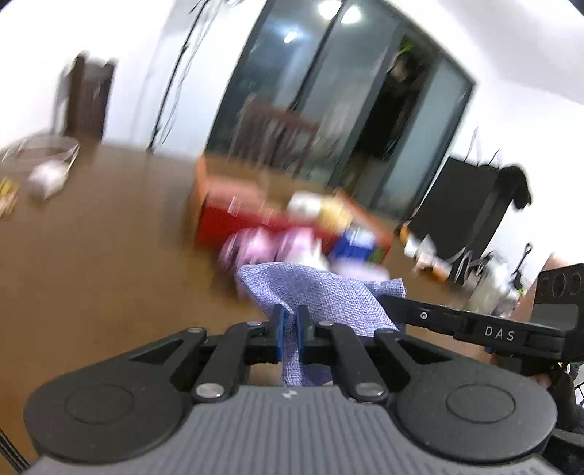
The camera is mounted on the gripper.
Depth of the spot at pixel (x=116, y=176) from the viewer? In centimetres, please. 42.5
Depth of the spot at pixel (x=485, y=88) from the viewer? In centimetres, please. 218.6
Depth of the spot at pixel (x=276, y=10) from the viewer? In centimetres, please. 152.7
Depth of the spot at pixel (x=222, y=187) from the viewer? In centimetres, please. 47.3
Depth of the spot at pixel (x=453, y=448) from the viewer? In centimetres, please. 3.5
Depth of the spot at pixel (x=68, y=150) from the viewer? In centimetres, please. 43.2
